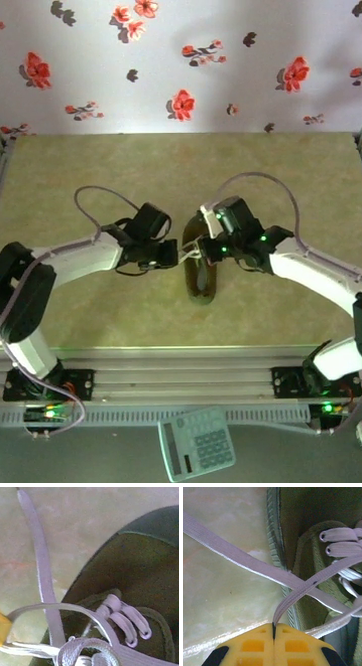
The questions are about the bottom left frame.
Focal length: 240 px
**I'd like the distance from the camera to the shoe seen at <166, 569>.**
17.4 cm

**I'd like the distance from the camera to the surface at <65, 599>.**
18.6 cm

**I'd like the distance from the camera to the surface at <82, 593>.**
18.6 cm

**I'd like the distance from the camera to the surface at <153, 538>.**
18.7 cm

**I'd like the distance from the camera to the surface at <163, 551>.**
18.1 cm

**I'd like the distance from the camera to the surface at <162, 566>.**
17.6 cm

